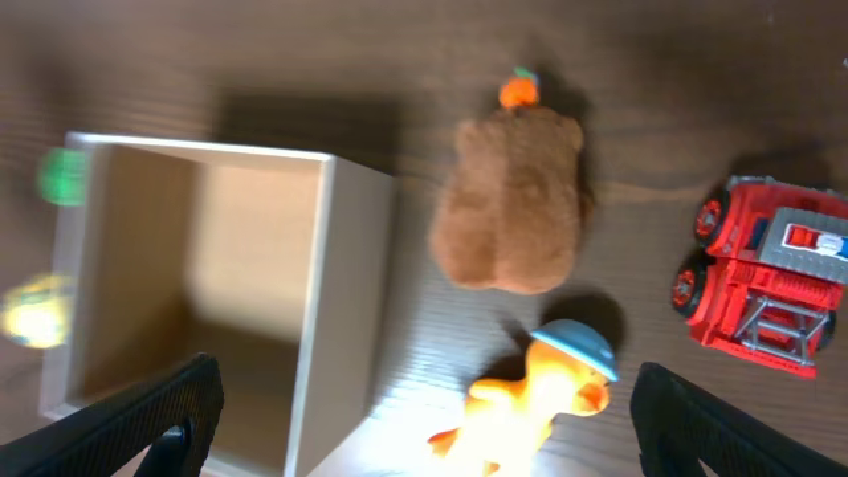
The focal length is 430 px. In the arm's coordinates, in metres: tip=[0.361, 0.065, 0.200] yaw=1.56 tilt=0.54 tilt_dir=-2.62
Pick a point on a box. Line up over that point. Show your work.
Box: pixel (221, 244)
Where the gripper would land: (510, 296)
Gap right in the image ≈ -0.242 m
Gap up in the image ≈ 0.034 m
Image right, in the arm's axes = (cos(yaw), sin(yaw)) = (cos(1.56), sin(1.56)) = (0.011, 1.000)
Image up, in the arm's axes = (-sin(yaw), cos(yaw)) = (-1.000, 0.011)
Move = gap right × image right + gap up × image up = -0.242 × (0.011, 1.000) + 0.034 × (-1.000, 0.011) = (-0.037, -0.242) m
New position = tip + move = (0.361, 0.065) + (-0.037, -0.242) = (0.324, -0.177) m
Length of the move = √((-0.037)² + (-0.242)²) = 0.245 m
Lined up before moving (within 0.02 m)? 0.245 ≥ 0.02, so no
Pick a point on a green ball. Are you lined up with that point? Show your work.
Green ball: pixel (62, 171)
Where the gripper would land: (510, 296)
Gap right in the image ≈ -0.396 m
Gap up in the image ≈ 0.100 m
Image right, in the arm's axes = (cos(yaw), sin(yaw)) = (cos(1.56), sin(1.56)) = (0.011, 1.000)
Image up, in the arm's axes = (-sin(yaw), cos(yaw)) = (-1.000, 0.011)
Move = gap right × image right + gap up × image up = -0.396 × (0.011, 1.000) + 0.100 × (-1.000, 0.011) = (-0.104, -0.395) m
New position = tip + move = (0.361, 0.065) + (-0.104, -0.395) = (0.257, -0.330) m
Length of the move = √((-0.104)² + (-0.395)²) = 0.408 m
Lined up (within 0.02 m)? 0.408 ≥ 0.02, so no
